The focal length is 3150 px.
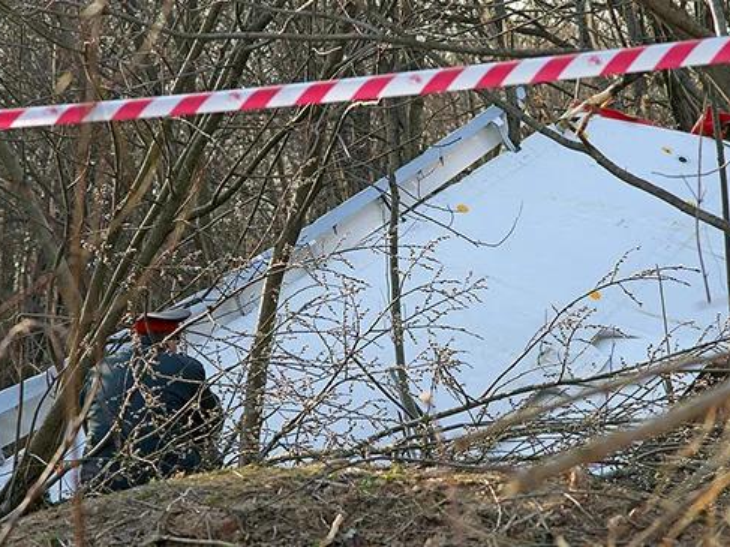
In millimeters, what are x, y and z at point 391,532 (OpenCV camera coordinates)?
(68, 658, 7988)

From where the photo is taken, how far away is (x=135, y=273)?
13960 millimetres

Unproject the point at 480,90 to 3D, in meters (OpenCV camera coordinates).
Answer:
(0.38, -0.61, 10.44)

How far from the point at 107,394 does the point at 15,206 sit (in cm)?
954

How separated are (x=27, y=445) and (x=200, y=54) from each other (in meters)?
2.55

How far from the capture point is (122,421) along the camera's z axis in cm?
1065

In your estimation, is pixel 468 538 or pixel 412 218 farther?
pixel 412 218

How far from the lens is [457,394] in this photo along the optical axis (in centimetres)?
1255

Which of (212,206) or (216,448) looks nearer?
(216,448)

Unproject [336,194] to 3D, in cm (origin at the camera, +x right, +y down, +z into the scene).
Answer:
(-21, -58, 2281)

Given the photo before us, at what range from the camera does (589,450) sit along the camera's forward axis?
3.22 meters

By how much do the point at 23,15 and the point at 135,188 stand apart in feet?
2.68

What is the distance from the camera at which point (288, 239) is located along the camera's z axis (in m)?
14.1

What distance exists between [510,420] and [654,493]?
15.0ft

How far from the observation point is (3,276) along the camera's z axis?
26457 mm

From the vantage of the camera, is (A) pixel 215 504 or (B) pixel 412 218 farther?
(B) pixel 412 218

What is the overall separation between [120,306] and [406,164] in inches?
291

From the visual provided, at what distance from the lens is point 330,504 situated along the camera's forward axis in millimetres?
8298

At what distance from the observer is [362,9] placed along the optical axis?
12055 mm

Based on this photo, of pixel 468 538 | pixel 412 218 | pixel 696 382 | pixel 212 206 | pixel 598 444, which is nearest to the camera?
pixel 598 444

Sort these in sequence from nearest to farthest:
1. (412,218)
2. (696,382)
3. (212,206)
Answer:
(696,382)
(212,206)
(412,218)

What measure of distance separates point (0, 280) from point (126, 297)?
15242 mm

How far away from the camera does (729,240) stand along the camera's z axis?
13616 millimetres
